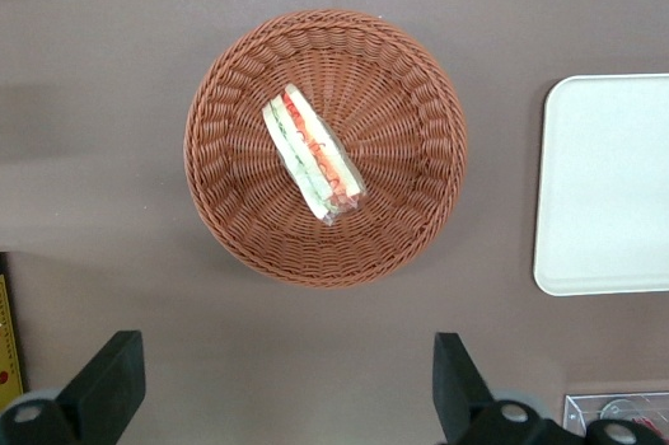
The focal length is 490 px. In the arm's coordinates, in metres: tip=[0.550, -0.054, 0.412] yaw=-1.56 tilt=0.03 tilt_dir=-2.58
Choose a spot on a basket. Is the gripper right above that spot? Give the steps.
Basket: at (372, 83)
Where the gripper would land: (308, 176)
Gap right in the picture ≈ 0.069 m
Gap up in the picture ≈ 0.083 m
Picture right, in the arm's axes = (cos(yaw), sin(yaw)) = (cos(-1.56), sin(-1.56)) = (0.011, -1.000)
Picture up, in the arm's axes = (-sin(yaw), cos(yaw)) = (1.000, 0.011)
Move = gap right · picture right + gap up · picture up = 0.069 · (0.011, -1.000) + 0.083 · (1.000, 0.011) = (0.084, -0.068) m
Goal = tip + move = (0.550, -0.054) + (0.084, -0.068) = (0.634, -0.122) m
Distance to move = √(0.084² + (-0.068)²) = 0.108 m
Lined up (within 0.02 m)? 0.108 ≥ 0.02, so no
